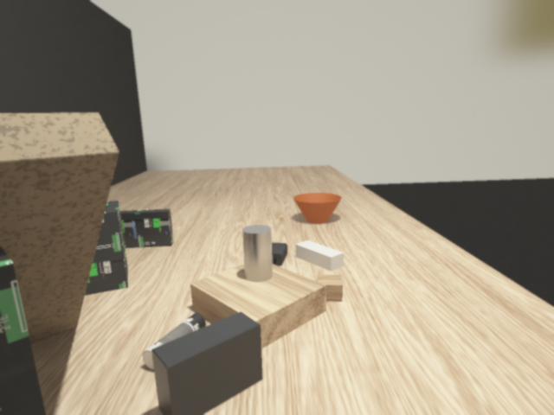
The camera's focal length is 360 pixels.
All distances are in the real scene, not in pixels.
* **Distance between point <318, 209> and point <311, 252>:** 18.2 centimeters
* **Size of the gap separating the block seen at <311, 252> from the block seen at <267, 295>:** 8.6 centimeters
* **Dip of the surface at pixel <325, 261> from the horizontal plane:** 90 deg
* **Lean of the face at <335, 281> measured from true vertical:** 88 deg
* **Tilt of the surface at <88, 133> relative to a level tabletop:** 43 deg
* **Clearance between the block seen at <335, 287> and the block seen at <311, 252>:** 5.6 centimeters
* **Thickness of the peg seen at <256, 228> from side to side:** 3.2 centimeters
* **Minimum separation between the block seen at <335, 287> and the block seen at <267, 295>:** 1.0 centimeters
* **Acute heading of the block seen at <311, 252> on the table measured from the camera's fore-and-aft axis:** 38 deg
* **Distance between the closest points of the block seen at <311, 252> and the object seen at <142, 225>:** 21.7 centimeters
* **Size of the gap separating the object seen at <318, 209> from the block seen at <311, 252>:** 13.5 centimeters
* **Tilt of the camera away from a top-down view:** 76 deg
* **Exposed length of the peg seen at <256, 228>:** 5.6 centimeters
